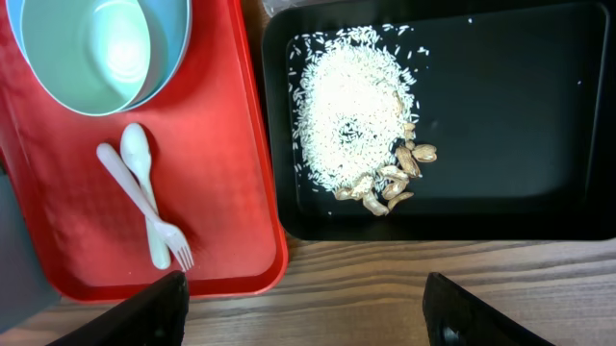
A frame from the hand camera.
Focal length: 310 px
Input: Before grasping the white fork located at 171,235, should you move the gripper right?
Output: No.
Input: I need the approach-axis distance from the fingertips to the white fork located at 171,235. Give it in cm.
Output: 19.6 centimetres.
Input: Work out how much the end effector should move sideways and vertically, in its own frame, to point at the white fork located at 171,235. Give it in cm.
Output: 14.1 centimetres left and 12.4 centimetres down.
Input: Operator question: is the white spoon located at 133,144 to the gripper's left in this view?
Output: Yes.
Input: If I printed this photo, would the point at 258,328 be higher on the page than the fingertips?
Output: No.
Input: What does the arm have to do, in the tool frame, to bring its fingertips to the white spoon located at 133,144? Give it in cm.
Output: 17.5 centimetres left, 3.3 centimetres down and 22.3 centimetres forward.
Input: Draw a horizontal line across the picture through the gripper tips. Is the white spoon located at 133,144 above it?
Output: Yes.
